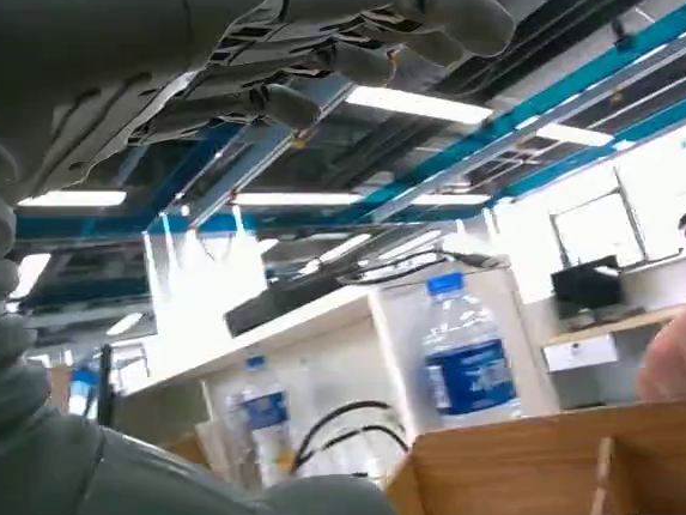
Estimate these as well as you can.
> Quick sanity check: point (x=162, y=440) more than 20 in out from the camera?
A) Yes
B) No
A
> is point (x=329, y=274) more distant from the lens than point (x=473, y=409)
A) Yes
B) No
A
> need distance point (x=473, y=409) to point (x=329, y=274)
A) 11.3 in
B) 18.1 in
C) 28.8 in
A
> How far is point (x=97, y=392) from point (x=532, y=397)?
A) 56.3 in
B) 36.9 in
B
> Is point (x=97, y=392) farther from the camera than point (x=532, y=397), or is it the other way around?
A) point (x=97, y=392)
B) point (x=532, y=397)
A
